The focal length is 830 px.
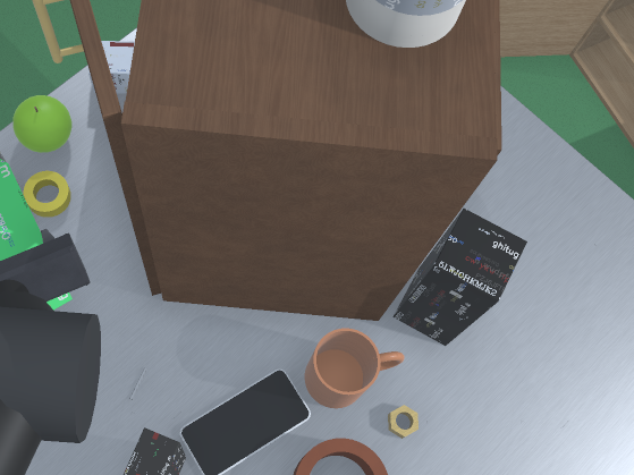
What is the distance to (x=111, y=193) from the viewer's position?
1.041 meters

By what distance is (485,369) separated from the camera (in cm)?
101.8

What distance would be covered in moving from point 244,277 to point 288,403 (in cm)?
17.7

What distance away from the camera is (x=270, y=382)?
974 millimetres

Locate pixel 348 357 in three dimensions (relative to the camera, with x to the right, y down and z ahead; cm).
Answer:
(3.8, 14.5, 99.9)

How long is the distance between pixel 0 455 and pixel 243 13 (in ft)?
1.249

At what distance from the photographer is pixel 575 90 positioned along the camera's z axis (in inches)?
88.58

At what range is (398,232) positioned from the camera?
73.7cm

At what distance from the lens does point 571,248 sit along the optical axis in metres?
1.085

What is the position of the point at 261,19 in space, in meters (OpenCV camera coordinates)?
(-0.041, -0.161, 0.612)

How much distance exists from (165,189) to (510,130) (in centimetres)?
60.9

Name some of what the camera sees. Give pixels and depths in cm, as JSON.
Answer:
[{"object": "phone", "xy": [244, 424], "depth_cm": 95.4}, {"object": "nut", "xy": [412, 418], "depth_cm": 97.3}]

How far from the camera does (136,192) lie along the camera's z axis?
706 mm

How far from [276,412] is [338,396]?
9.9 centimetres

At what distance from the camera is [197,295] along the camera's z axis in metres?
0.968
